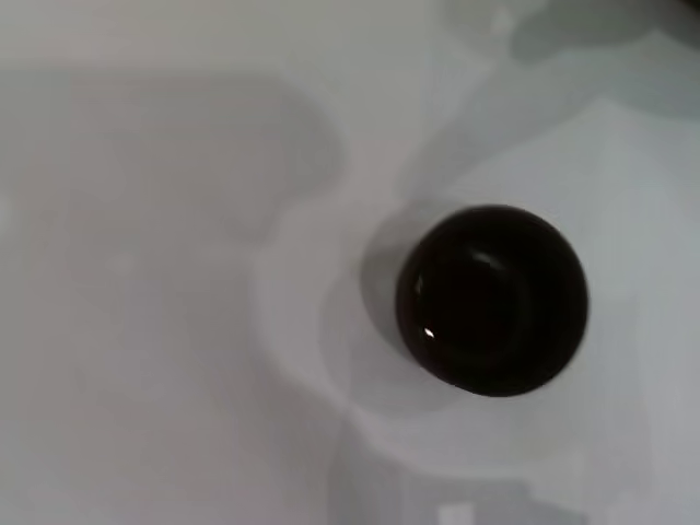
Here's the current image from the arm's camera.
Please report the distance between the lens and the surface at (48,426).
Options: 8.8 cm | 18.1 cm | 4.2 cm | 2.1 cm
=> 18.1 cm
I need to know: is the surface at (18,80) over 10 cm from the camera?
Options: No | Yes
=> Yes
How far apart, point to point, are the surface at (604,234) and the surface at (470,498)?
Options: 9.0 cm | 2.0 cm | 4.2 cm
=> 9.0 cm
